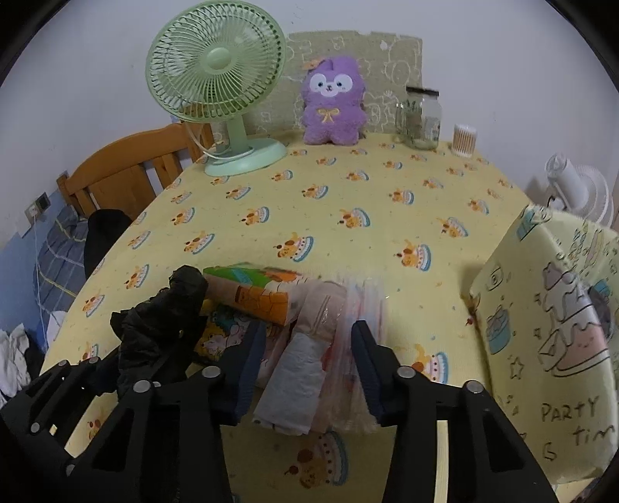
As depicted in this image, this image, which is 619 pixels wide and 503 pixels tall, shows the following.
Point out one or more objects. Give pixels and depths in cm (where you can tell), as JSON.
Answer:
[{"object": "white folded bag", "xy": [294, 383], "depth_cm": 11.1}, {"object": "desk", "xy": [348, 194], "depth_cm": 30.3}, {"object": "orange packet", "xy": [263, 298], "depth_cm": 13.7}, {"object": "yellow printed bag", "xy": [549, 329]}]

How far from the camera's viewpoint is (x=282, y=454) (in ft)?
0.358

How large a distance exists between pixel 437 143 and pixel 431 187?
0.221m

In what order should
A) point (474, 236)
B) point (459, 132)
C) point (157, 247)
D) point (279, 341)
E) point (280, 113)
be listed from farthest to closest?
1. point (280, 113)
2. point (459, 132)
3. point (157, 247)
4. point (474, 236)
5. point (279, 341)

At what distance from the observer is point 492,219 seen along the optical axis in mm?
245

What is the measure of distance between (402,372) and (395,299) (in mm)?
115

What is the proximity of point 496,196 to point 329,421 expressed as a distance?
401 millimetres

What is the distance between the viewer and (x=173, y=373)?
10.5cm

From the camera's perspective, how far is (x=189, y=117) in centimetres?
28.2

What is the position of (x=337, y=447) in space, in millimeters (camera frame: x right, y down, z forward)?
(18, 107, 110)

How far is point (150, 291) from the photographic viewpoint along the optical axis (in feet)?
0.696

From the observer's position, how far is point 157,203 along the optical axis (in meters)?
0.361

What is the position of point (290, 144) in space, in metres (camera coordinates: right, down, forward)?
(-0.039, -0.276, 0.490)

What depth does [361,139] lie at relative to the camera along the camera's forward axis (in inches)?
19.11

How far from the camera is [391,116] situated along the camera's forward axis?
0.486 meters

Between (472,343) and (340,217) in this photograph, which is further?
(340,217)

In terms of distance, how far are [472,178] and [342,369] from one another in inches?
16.15
